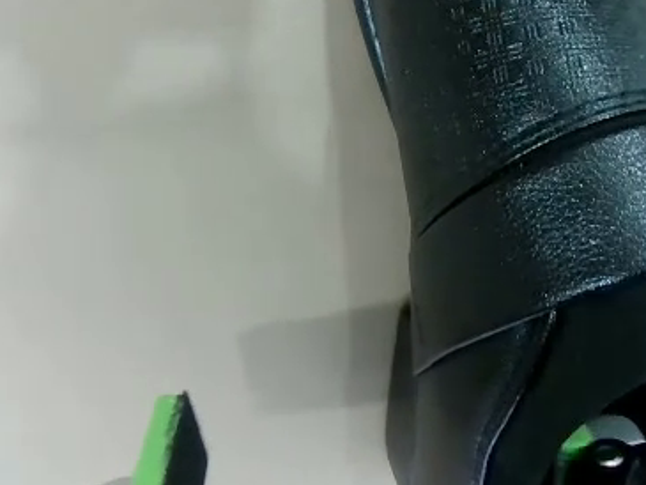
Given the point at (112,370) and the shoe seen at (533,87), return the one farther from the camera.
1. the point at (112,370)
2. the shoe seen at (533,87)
1
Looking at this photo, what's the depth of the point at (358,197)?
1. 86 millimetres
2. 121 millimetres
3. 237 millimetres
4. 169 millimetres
4
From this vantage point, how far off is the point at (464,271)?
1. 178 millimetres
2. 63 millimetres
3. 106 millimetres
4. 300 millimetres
3
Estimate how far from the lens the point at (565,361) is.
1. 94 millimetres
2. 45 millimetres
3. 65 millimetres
1
